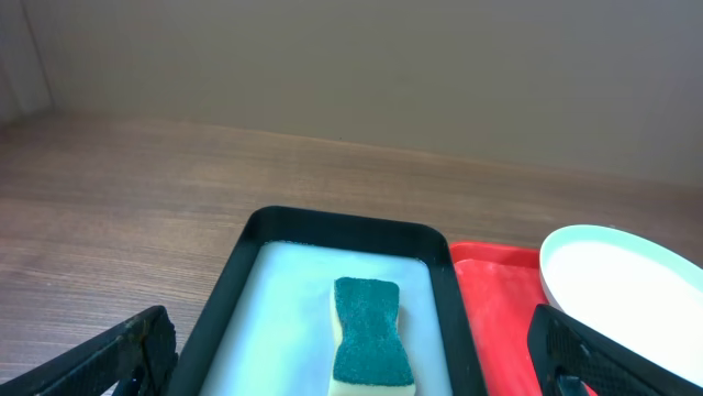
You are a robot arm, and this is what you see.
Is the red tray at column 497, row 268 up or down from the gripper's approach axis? down
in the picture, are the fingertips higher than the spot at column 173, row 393 yes
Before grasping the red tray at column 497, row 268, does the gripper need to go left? no
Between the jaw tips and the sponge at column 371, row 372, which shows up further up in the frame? the jaw tips
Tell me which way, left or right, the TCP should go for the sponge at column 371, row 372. right
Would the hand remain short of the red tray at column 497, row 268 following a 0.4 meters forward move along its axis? no
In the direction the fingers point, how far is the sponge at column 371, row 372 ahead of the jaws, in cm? 8.4
